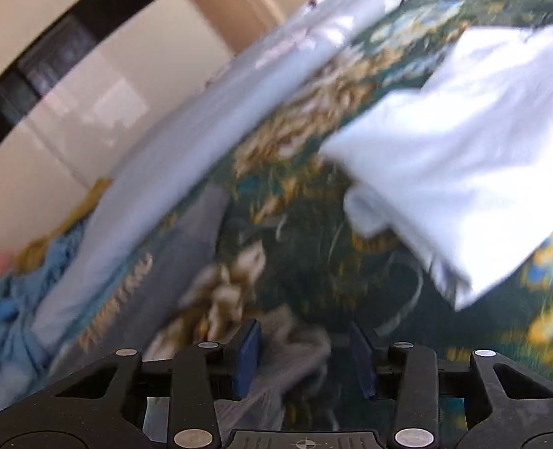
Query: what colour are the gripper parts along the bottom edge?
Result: the gripper parts are black.
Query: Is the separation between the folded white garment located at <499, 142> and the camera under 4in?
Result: No.
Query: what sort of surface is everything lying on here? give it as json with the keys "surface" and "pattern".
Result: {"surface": "fabric cover, like a bedspread", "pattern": "floral"}
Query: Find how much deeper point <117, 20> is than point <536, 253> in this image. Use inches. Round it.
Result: About 57in.
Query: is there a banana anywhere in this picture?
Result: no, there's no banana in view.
